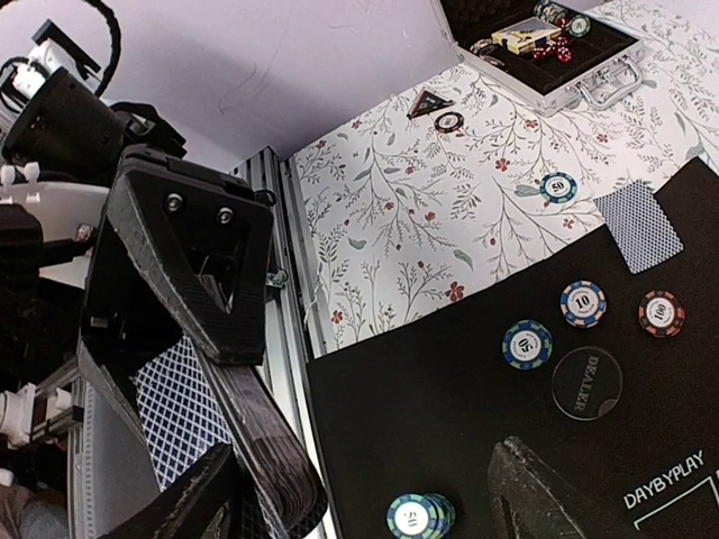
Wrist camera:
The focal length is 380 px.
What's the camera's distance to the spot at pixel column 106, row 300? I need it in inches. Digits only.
5.5

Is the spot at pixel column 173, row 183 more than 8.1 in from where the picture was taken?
no

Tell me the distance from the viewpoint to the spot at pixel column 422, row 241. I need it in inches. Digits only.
16.0

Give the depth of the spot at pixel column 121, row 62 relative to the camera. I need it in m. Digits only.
0.446

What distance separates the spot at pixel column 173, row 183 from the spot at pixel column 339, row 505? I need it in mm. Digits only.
308

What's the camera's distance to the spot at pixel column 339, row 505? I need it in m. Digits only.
0.302

